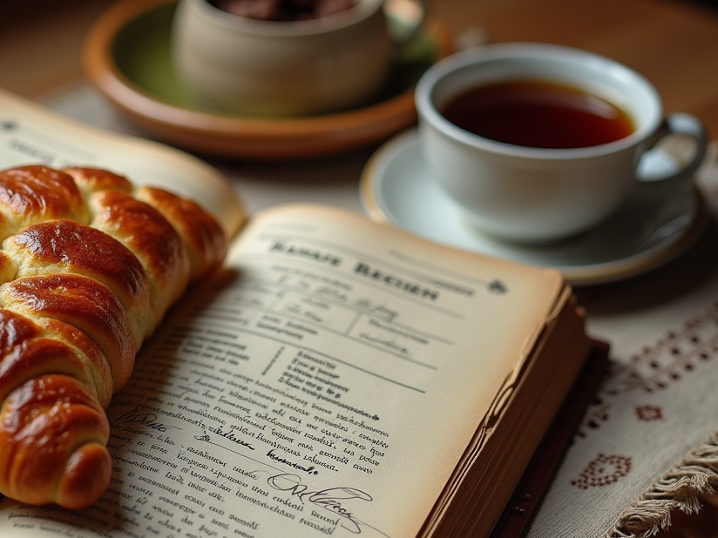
measured depth of the point at (511, 110): 677 mm
nearest pick (the handwritten signature at (325, 500), the cup handle at (401, 3)): The handwritten signature
farther one between the braided pastry at (30, 319) and the white saucer at (573, 257): The white saucer
distance between the handwritten signature at (325, 500) and the white teacup at (543, 166): 190 mm
the white teacup at (543, 166) camera distance: 619 mm
d(the point at (596, 0), the white saucer at (573, 257)): 272 mm
